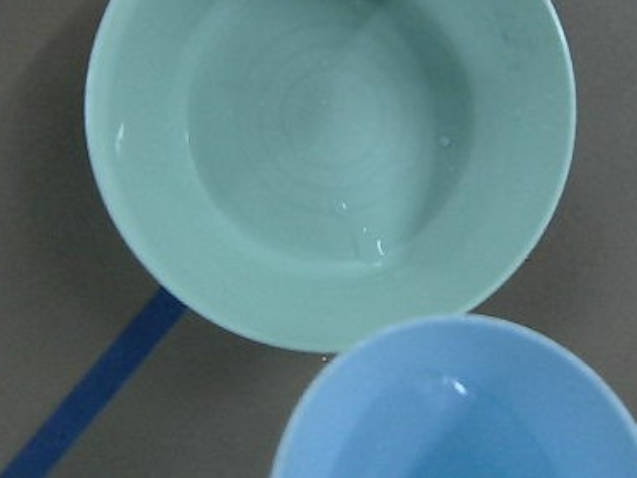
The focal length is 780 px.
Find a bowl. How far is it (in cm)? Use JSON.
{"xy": [330, 99], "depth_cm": 23.3}
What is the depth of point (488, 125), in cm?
22.7
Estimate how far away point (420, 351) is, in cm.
13.7
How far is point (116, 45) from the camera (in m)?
0.191
